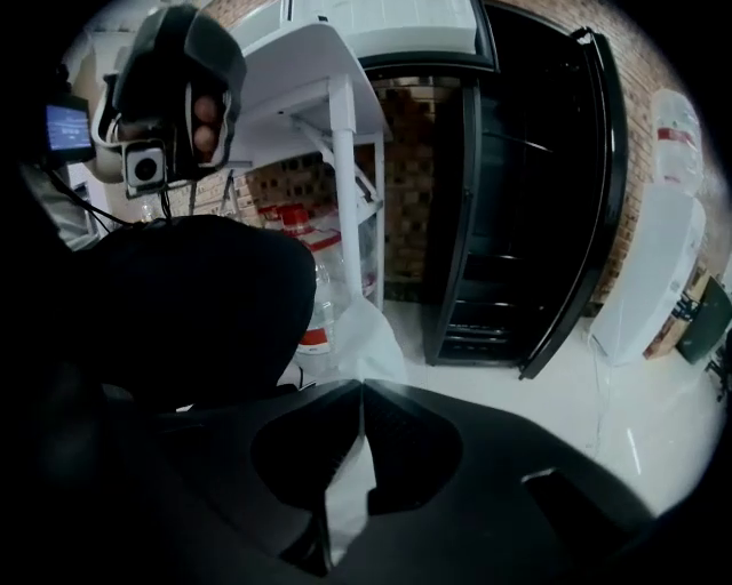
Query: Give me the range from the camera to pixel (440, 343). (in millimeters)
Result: About 474 millimeters.
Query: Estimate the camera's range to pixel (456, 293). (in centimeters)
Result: 38.0 centimeters.
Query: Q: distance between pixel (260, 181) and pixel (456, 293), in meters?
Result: Looks like 0.975 meters.
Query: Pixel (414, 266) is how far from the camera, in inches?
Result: Somewhere near 29.4 inches.
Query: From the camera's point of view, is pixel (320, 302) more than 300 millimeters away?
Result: yes
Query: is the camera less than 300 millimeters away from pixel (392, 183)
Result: no
